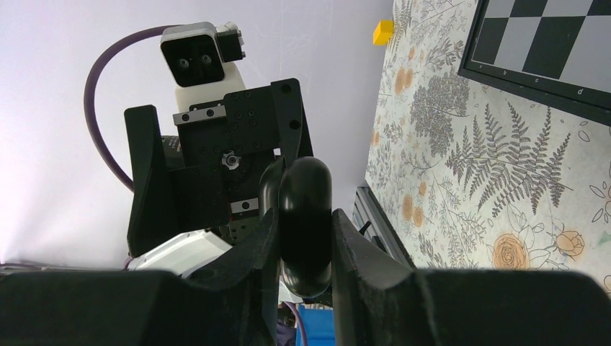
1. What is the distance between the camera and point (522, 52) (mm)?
approximately 222mm
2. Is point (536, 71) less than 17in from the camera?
yes
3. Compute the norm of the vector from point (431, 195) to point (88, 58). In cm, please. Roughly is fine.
approximately 72cm
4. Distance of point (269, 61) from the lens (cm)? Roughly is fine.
approximately 66cm
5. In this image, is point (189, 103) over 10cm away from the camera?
yes
